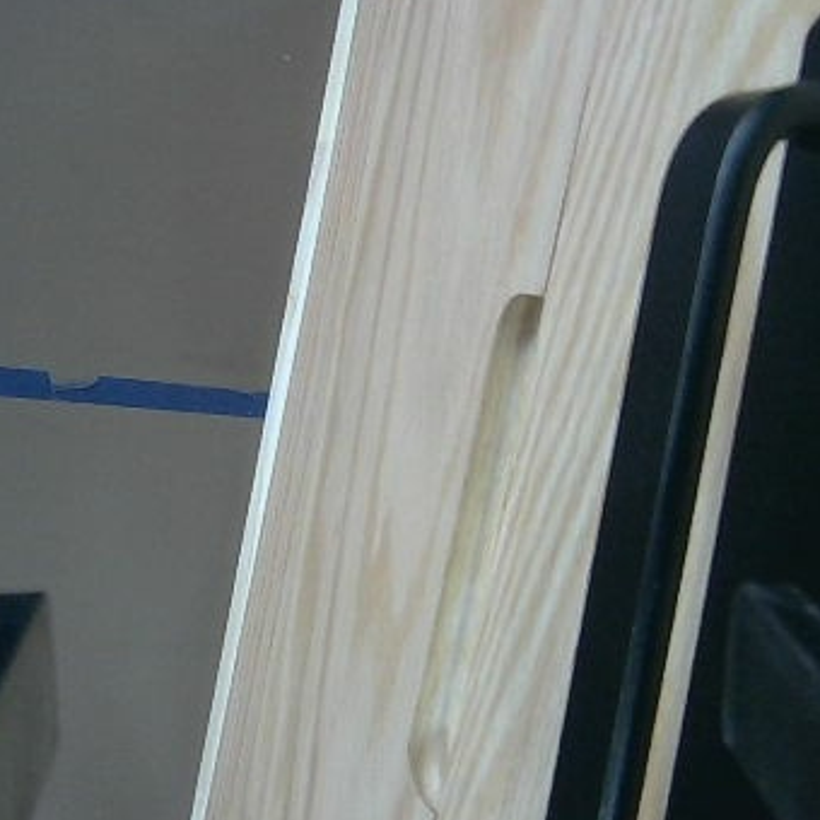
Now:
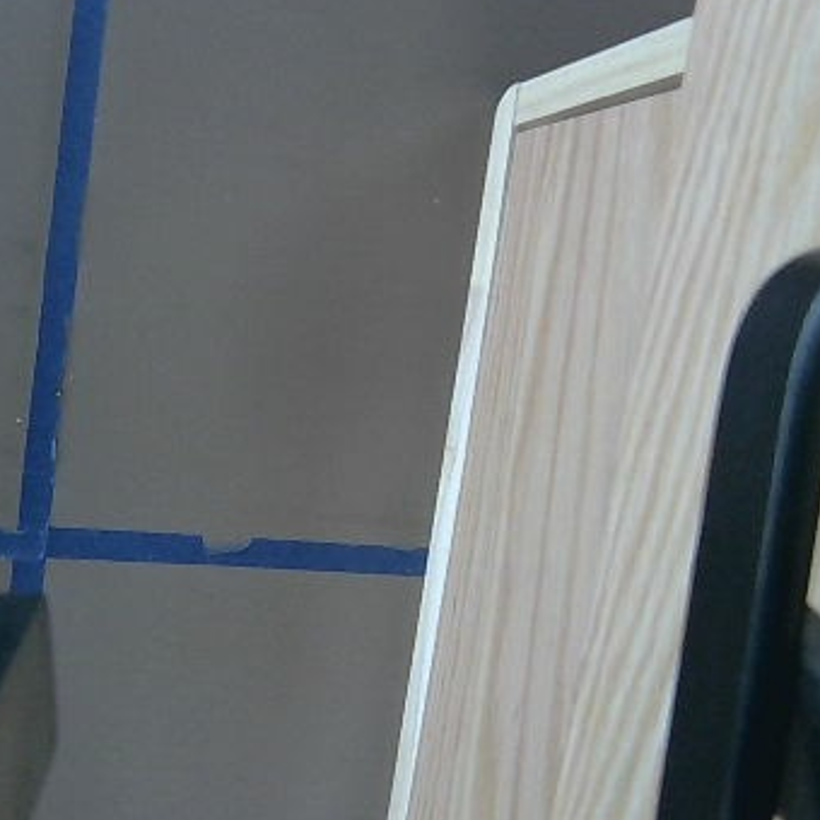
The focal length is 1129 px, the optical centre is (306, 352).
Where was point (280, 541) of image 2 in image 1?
[125, 380]
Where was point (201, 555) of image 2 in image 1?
[47, 391]
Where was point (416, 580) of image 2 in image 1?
[256, 420]
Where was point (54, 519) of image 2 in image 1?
out of view
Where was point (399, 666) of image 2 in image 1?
[237, 503]
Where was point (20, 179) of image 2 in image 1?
out of view
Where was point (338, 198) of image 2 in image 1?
[189, 48]
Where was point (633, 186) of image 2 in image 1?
[460, 35]
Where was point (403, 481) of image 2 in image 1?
[246, 327]
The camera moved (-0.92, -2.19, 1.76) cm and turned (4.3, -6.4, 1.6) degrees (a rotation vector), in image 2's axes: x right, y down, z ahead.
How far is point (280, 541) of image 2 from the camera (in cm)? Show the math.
Match in image 1: (125, 380)
Lens distortion: small
With the camera's turn undone = (125, 380) rotated by (-4.3, 6.4, -1.6) degrees = (254, 468)
Parallax in y = 468 − 541 = -73 px
Pixels from centre = 468 − 352 = 116 px
Depth = (focal length × move down − pixels from centre × move ahead) ÷ parallax = (1129 × (-2.19) − 116 × 1.76) ÷ (-73) = (-2472.51 − 204.16) ÷ (-73) = -2676.67 ÷ (-73) = 36.7 cm
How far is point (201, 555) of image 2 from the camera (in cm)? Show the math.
Match in image 1: (47, 391)
Lens distortion: small
With the camera's turn undone = (47, 391) rotated by (-4.3, 6.4, -1.6) degrees = (178, 480)
Parallax in y = 480 − 555 = -75 px
Pixels from centre = 480 − 352 = 128 px
Depth = (focal length × move down − pixels from centre × move ahead) ÷ parallax = (1129 × (-2.19) − 128 × 1.76) ÷ (-75) = (-2472.51 − 225.28) ÷ (-75) = -2697.79 ÷ (-75) = 36.0 cm
